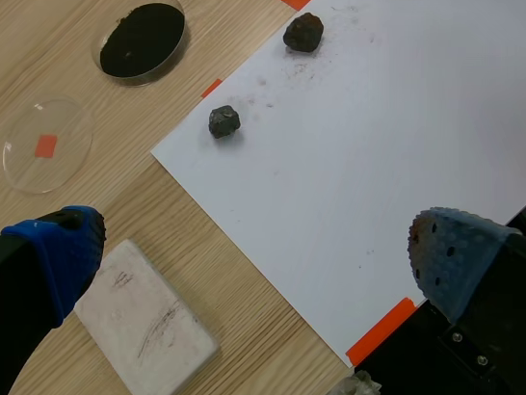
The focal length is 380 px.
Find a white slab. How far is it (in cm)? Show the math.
Pixel: (144, 337)
Edge pixels: (105, 354), (177, 293)
Size in the image = sqrt((177 - 105)^2 + (354 - 293)^2) = 94 px
True size: about 6.3 cm
Depth = focal length * true size / size in the image = 380 * 6.3 / 94 = 25.5 cm
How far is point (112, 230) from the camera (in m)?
0.29
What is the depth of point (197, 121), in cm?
29.5
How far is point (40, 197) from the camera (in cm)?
31.8
